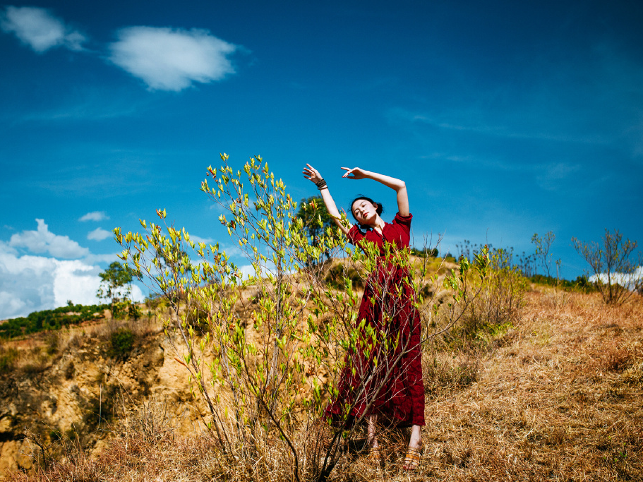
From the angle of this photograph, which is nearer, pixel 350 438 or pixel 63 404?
pixel 350 438

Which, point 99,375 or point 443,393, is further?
point 99,375

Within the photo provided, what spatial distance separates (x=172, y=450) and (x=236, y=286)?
2027 mm

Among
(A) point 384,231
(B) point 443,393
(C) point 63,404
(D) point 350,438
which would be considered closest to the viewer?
(D) point 350,438

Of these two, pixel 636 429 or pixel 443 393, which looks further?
pixel 443 393

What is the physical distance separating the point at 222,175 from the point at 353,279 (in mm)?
4859

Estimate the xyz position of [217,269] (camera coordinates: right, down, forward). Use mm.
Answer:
(-859, 241, 2767)

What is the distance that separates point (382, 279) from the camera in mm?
2978

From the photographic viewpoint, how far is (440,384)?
5101mm

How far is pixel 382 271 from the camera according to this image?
2841 millimetres

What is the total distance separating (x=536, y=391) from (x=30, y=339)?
9818mm

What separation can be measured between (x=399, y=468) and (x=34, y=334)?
9139 millimetres

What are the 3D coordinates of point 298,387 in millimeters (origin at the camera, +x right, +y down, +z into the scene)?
(-194, 1208, 2793)

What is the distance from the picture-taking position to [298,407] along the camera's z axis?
411 cm

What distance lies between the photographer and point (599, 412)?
3.97 metres

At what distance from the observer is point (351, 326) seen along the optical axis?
2535mm

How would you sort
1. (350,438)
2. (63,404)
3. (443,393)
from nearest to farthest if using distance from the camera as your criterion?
(350,438), (443,393), (63,404)

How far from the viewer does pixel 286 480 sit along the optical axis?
2.53m

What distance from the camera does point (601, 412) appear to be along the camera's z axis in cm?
397

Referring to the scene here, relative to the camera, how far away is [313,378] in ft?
8.55

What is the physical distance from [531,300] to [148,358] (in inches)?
333

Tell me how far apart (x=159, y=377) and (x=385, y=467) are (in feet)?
16.4

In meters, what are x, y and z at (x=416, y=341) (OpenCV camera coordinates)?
(0.87, 0.93, 3.14)
